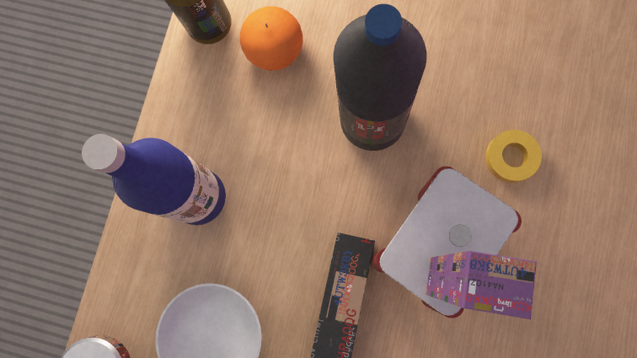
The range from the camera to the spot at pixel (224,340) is 742 mm.
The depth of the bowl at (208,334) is 744 mm.
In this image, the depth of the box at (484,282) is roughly 378 mm.
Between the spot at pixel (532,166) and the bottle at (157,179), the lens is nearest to the bottle at (157,179).
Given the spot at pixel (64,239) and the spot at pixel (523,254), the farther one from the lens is the spot at pixel (64,239).
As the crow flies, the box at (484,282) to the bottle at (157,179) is 324 mm.
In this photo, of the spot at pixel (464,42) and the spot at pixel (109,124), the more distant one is the spot at pixel (109,124).
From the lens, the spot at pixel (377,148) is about 758 mm away.
